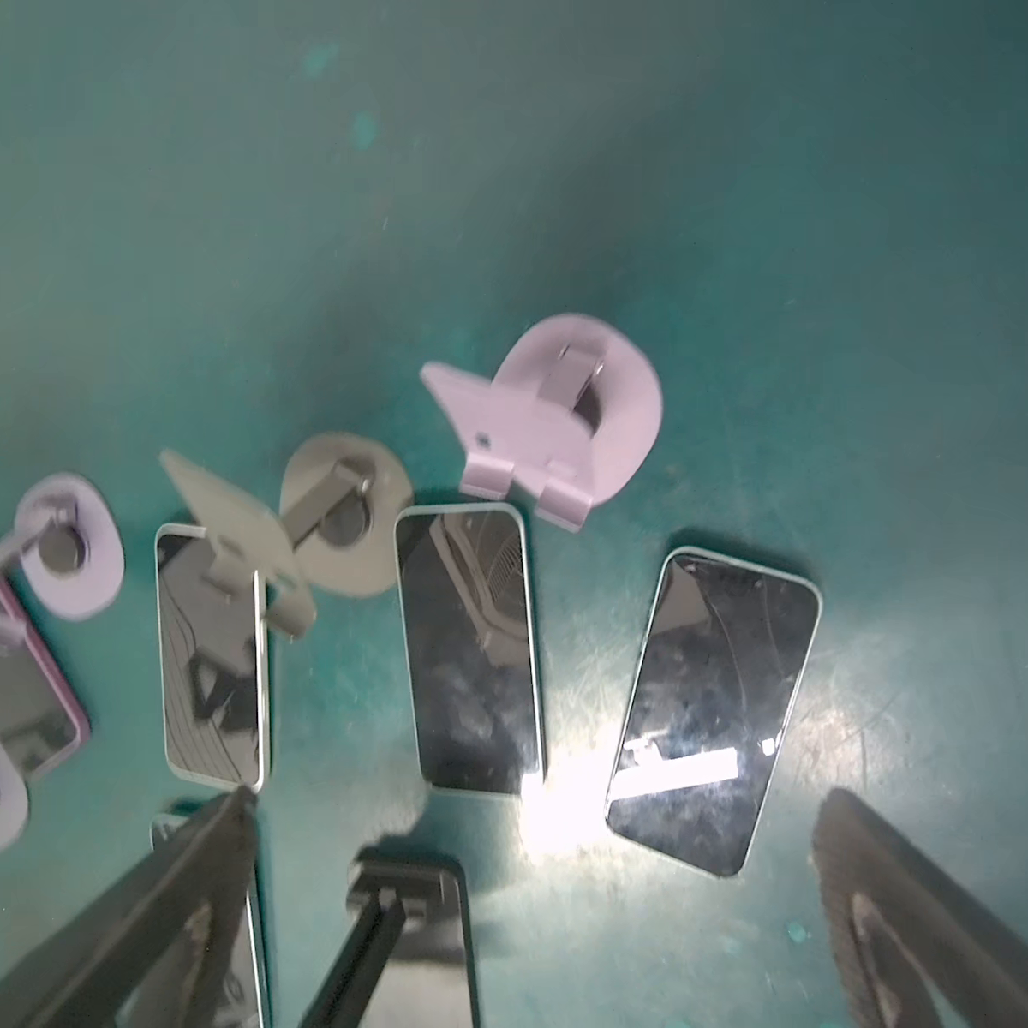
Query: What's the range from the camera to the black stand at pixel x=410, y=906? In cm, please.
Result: The depth is 31 cm.
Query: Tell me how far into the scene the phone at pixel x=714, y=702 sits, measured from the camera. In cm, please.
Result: 28 cm, roughly.
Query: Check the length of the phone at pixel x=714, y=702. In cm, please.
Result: 15 cm, roughly.
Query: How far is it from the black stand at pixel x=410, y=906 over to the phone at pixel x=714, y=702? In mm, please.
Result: It's about 195 mm.
